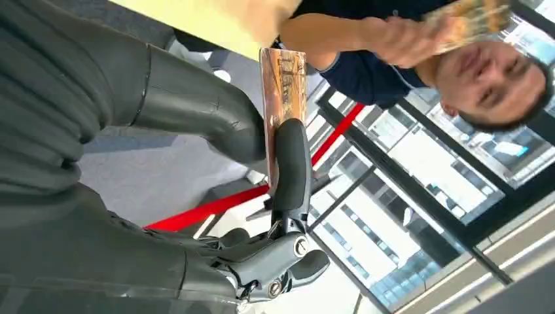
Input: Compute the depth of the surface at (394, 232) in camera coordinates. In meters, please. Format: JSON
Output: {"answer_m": 3.658}
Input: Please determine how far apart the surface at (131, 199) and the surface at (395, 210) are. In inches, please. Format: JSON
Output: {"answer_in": 120.3}
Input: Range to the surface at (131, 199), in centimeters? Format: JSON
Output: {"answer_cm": 245.4}
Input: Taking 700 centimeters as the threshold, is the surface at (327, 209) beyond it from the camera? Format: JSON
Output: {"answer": false}
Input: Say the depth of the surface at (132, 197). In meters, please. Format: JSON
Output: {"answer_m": 2.428}
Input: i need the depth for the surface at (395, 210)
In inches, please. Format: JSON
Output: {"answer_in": 143.7}
